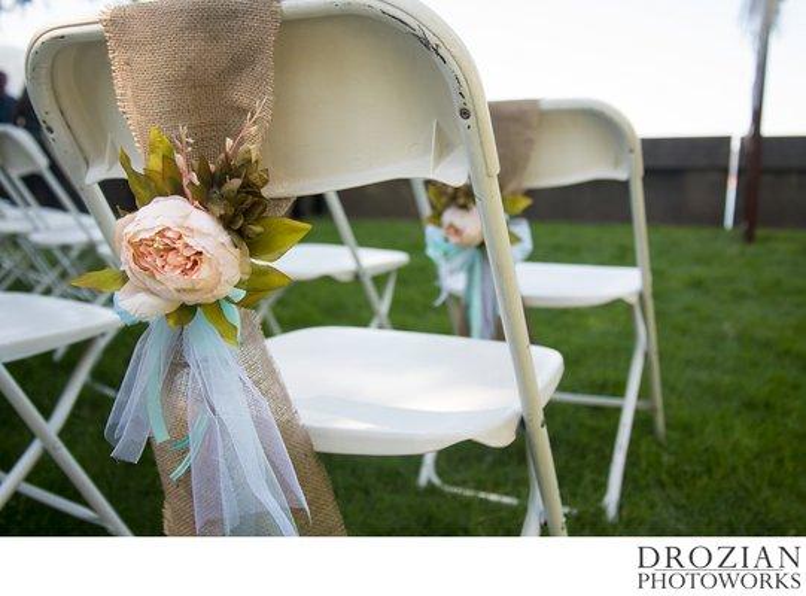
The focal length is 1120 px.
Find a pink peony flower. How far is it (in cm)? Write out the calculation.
Location: (173, 258)
Edges: (121, 262), (239, 251)
Size in the image = sqrt((239 - 121)**2 + (262 - 251)**2) = 119 px
Physical size ~ 12.5 cm
Depth = focal length * physical size / size in the image = 1120 * 12.5 / 119 = 117.6 cm
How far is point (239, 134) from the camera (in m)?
1.221
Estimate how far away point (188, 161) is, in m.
1.226
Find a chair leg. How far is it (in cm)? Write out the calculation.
Location: (626, 417)
Edges: (610, 520), (639, 304)
Size in the image = sqrt((639 - 610)**2 + (520 - 304)**2) = 218 px
Physical size ~ 40.5 cm
Depth = focal length * physical size / size in the image = 1120 * 40.5 / 218 = 208.1 cm
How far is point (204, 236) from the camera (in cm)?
117.9
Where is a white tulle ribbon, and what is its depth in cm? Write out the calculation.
Location: (213, 431)
Edges: (142, 335), (285, 535)
Size in the image = sqrt((285 - 142)**2 + (535 - 335)**2) = 246 px
Physical size ~ 27.6 cm
Depth = focal length * physical size / size in the image = 1120 * 27.6 / 246 = 125.7 cm
